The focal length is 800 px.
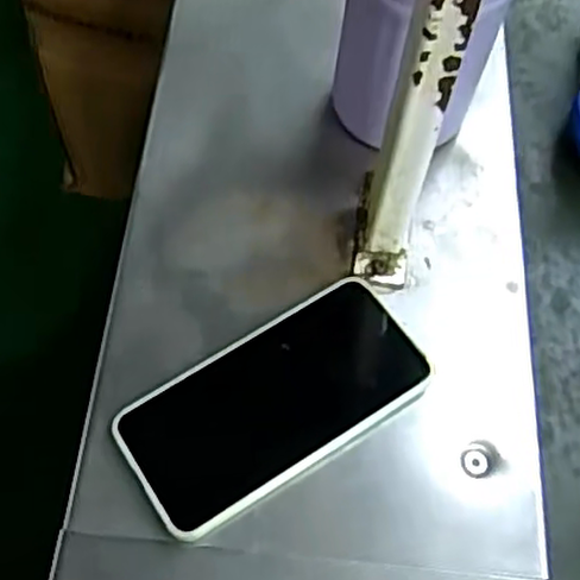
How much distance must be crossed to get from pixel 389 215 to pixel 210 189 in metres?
0.122

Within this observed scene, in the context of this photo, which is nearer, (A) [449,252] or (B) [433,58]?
(B) [433,58]

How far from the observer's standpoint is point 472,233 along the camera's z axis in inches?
19.37

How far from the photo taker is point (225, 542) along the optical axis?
393 millimetres

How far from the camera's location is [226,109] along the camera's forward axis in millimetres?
531

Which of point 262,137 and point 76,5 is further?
point 76,5

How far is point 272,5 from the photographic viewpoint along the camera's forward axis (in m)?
0.599

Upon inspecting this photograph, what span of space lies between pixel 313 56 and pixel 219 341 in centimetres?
23.4

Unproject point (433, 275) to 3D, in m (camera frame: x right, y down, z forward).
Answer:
(0.084, -0.009, 0.477)

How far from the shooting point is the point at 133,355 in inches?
17.10

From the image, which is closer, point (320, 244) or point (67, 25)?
point (320, 244)

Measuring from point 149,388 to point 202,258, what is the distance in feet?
0.294

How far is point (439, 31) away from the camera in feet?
1.070

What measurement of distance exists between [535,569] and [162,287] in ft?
0.805

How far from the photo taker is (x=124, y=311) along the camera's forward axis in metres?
0.452

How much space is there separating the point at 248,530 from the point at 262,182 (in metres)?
0.218

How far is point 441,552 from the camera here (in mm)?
395

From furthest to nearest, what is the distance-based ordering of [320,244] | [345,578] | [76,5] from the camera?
[76,5], [320,244], [345,578]

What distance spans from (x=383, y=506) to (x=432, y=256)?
6.07 inches

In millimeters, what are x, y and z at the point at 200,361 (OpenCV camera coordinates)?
(-49, 39, 430)

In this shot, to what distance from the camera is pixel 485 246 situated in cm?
48.6

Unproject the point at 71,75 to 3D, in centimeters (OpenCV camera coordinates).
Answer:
(-29.6, -29.0, 107.4)

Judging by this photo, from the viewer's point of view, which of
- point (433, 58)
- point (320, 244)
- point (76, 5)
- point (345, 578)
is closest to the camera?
point (433, 58)
